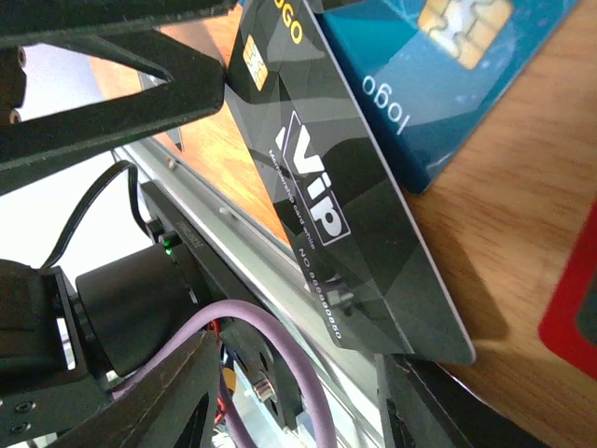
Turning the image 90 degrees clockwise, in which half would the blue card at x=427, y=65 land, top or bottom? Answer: bottom
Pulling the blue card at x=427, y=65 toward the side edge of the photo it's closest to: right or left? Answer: right
